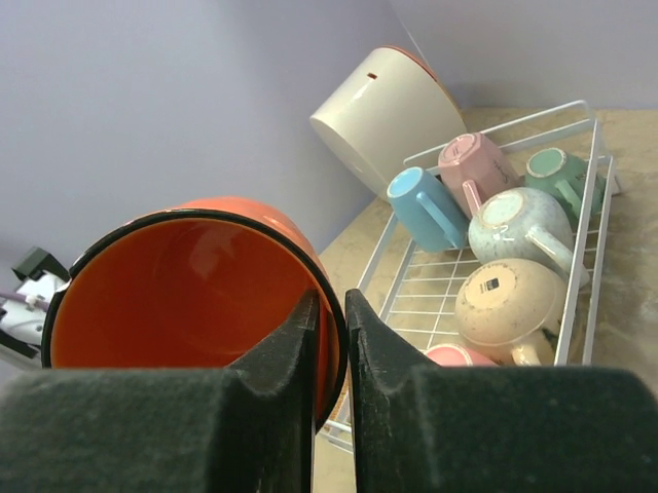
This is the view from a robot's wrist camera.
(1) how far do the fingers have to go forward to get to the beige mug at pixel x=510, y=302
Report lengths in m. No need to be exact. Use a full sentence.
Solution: Counting only the direction the gripper points, the beige mug at pixel x=510, y=302 is ahead of the jaw tips by 0.09 metres.
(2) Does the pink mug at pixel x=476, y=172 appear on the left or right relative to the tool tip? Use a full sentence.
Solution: To center on the pink mug at pixel x=476, y=172, the arm must translate right.
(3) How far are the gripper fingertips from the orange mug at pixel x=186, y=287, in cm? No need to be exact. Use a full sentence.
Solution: The gap between the jaw tips and the orange mug at pixel x=186, y=287 is about 7 centimetres.
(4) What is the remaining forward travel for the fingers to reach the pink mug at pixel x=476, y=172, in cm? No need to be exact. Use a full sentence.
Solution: Along the tool axis, the pink mug at pixel x=476, y=172 sits beyond the tool tip by 29 centimetres.
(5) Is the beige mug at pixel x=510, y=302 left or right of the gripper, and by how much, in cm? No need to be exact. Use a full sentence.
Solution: The lateral shift required before the jaws line up with the beige mug at pixel x=510, y=302 is 14 centimetres right.
